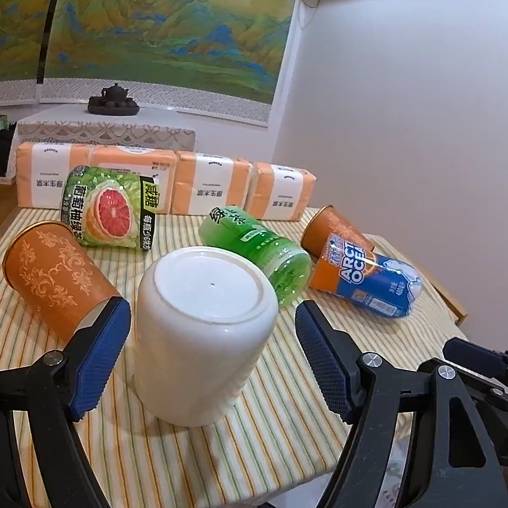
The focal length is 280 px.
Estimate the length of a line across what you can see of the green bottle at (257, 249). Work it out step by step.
Real size ≈ 12.9 cm
Edges: (210, 211), (305, 288)
Size in the image = √((305 - 210)² + (288 - 211)²) = 122 px
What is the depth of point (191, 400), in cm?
12.4
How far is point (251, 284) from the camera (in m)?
0.139
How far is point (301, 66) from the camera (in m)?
1.550
